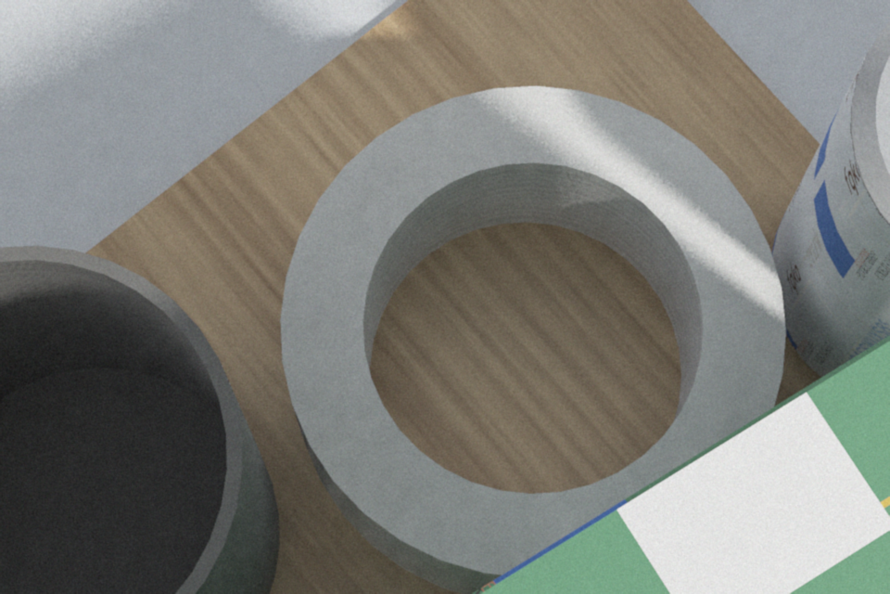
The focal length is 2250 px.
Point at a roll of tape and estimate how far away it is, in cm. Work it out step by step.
Pixel: (508, 180)
Edge pixels: (304, 439), (727, 177)
Apparent span = √((727 − 304)² + (439 − 177)²) = 498 px
Actual span ≈ 11.3 cm
Depth = focal length × actual span / apparent span = 2250 × 11.3 / 498 = 51.1 cm
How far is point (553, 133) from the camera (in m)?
0.513
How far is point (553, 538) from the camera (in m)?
0.490
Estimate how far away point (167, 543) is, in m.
0.534
